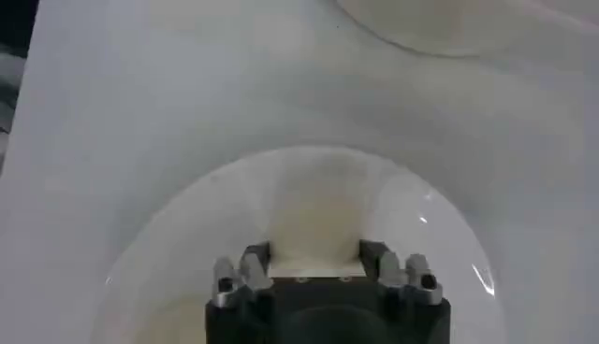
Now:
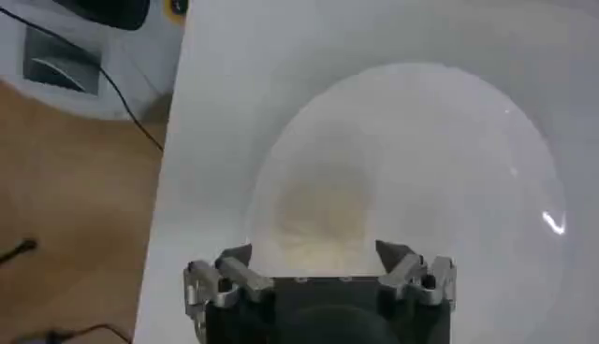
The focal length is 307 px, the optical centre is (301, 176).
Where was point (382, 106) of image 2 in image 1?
[273, 198]
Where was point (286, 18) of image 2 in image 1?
[156, 88]
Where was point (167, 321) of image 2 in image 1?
out of view
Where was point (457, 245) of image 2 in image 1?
out of view
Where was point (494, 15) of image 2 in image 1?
[418, 81]
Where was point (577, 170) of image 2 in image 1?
[522, 260]
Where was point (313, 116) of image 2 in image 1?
[178, 216]
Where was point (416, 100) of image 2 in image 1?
[316, 190]
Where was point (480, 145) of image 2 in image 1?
[401, 240]
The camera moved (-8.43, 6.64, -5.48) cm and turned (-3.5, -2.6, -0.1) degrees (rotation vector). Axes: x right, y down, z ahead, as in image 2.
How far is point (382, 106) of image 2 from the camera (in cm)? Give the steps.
Match in image 1: (273, 198)
Lens distortion: small
Without the rotation = (273, 198) rotated by (3.5, 2.6, 0.1) degrees = (287, 179)
Shift in x = 287 - 382 = -95 px
Pixels from centre = 287 - 301 = -14 px
Depth = (focal length * move right - pixels from centre * move ahead) / shift = (307 * (-8.43) - (-14) * (-5.48)) / (-95) = (-2588.01 - 76.72) / (-95) = -2664.73 / (-95) = 28.0 cm
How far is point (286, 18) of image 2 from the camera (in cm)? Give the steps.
Match in image 1: (156, 88)
Lens distortion: small
Without the rotation = (156, 88) rotated by (3.5, 2.6, 0.1) degrees = (170, 69)
Shift in x = 170 - 286 = -116 px
Pixels from centre = 170 - 301 = -131 px
Depth = (focal length * move right - pixels from centre * move ahead) / shift = (307 * (-8.43) - (-131) * (-5.48)) / (-116) = (-2588.01 - 717.88) / (-116) = -3305.89 / (-116) = 28.5 cm
